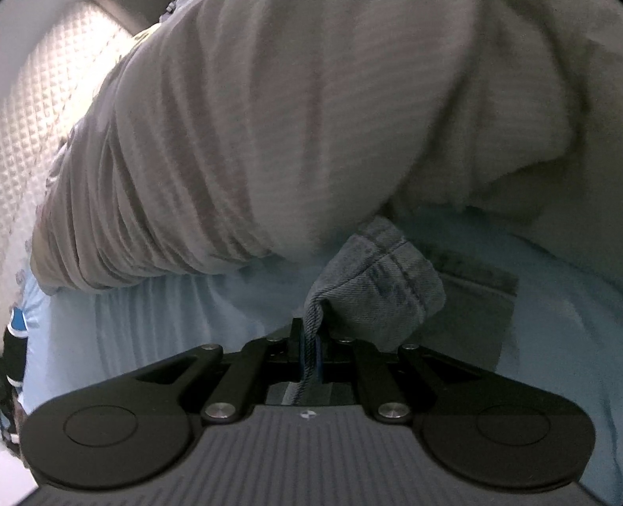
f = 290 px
front-most of the surface at <136, 306>, the surface at <247, 53>	surface at <247, 53>
closer one (the surface at <534, 380>, the surface at <553, 175>)	surface at <553, 175>
which farther the surface at <538, 253> vs the surface at <526, 93>	surface at <538, 253>
range to the surface at <430, 236> (centimeters)	25.5
the surface at <553, 175> / the surface at <526, 93> distance (centimeters)	7.4
